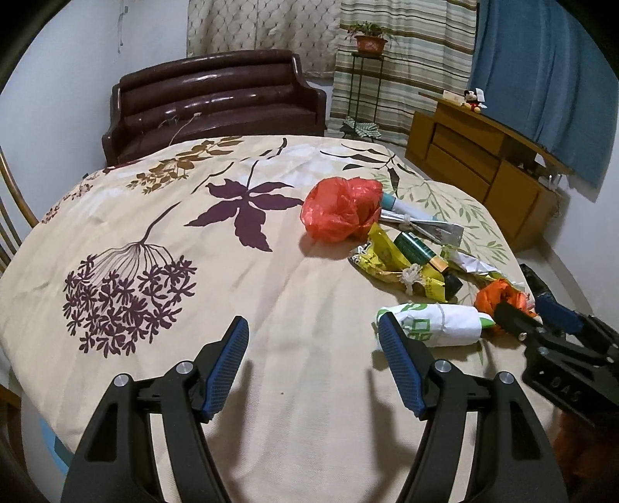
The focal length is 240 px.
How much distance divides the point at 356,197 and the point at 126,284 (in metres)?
0.213

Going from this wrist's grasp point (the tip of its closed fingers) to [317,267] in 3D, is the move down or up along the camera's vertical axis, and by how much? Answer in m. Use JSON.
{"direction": "up", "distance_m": 0.029}

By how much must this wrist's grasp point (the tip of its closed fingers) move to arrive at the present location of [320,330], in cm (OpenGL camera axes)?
(0.5, -1.1, -2.0)

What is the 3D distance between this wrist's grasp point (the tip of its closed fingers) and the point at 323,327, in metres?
0.025

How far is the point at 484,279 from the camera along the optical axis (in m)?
0.176

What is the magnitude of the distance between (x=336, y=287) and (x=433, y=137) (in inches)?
76.18

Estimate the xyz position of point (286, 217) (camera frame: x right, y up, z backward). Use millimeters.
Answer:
(-26, 42, -229)

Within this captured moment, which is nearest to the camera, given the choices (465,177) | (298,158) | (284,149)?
(298,158)

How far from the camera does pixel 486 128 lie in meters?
0.998

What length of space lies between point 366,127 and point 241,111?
116.1 centimetres

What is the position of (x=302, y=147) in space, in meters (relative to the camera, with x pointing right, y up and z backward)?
(-0.019, 0.210, -0.410)

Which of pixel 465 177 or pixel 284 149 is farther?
pixel 465 177

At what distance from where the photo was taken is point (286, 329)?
0.490 ft

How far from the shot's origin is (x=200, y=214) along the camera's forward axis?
0.745ft

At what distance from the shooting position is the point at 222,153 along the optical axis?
39.2 centimetres

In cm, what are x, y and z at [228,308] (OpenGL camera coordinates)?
(-5.8, -3.4, -15.5)

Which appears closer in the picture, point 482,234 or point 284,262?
point 284,262

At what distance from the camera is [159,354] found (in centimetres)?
12.5

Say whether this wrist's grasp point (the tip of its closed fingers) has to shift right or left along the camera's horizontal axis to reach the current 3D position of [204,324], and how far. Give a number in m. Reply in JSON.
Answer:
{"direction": "left", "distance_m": 0.073}

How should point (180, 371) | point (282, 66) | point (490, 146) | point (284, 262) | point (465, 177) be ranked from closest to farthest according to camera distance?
1. point (180, 371)
2. point (284, 262)
3. point (490, 146)
4. point (465, 177)
5. point (282, 66)

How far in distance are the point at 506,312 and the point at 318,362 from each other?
0.134m

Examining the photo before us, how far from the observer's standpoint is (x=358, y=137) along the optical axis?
6.544ft

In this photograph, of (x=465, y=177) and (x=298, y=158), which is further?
(x=465, y=177)

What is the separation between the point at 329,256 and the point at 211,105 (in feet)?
7.170

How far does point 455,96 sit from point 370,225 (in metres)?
1.937

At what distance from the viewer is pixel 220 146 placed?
421 millimetres

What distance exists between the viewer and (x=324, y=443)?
10.0 centimetres
